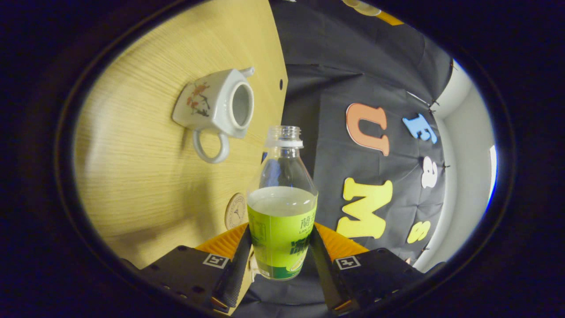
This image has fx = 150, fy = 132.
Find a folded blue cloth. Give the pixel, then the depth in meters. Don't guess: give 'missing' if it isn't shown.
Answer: missing
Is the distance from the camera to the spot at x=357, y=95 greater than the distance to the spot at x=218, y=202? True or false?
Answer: True.
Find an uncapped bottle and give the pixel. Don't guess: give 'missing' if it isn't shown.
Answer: x=282, y=207
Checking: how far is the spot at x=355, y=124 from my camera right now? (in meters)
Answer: Around 0.686 m.
